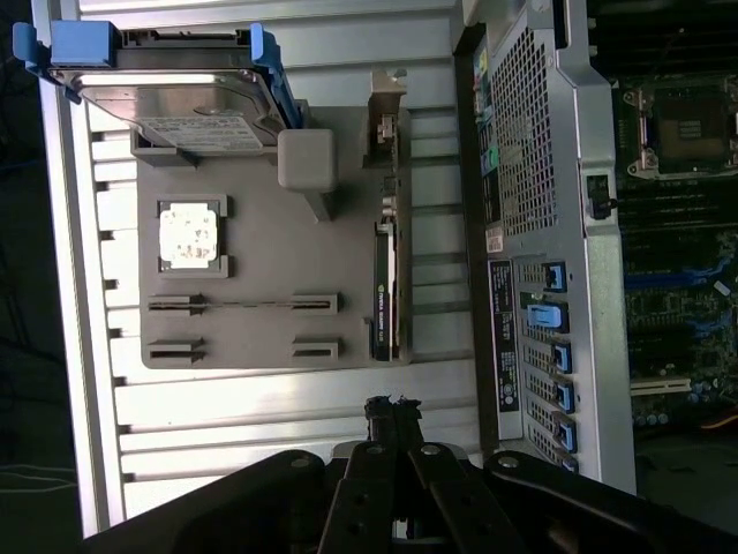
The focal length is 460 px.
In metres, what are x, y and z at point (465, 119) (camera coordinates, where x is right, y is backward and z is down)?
(0.075, -0.350, -0.126)

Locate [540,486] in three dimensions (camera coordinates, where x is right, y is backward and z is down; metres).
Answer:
(0.036, -0.093, 0.042)

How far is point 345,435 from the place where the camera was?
37.6 centimetres

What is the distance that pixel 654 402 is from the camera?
0.351 m

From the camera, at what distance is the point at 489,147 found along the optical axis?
329mm

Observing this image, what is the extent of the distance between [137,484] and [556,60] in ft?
1.400

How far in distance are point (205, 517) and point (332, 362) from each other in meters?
0.263

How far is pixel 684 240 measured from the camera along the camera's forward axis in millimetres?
353

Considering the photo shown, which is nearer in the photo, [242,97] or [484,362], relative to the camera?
[242,97]

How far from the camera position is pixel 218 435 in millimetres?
375

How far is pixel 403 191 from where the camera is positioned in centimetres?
36.4

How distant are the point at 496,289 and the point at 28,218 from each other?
1275mm

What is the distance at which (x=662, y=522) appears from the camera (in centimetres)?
7.9

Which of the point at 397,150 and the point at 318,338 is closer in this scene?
the point at 397,150

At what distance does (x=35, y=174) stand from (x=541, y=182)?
1334 mm

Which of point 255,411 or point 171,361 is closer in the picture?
point 171,361

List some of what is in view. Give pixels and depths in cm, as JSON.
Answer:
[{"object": "hard drive", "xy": [186, 97], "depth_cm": 23.4}, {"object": "gpu", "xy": [383, 290], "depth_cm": 29.1}, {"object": "slatted metal counter", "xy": [290, 417], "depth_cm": 37.5}, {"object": "computer case", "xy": [542, 173], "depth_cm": 24.4}, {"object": "square processor", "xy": [190, 234], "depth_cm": 34.6}, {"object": "gray tray", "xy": [256, 341], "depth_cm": 36.4}]

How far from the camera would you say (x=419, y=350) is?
374 millimetres
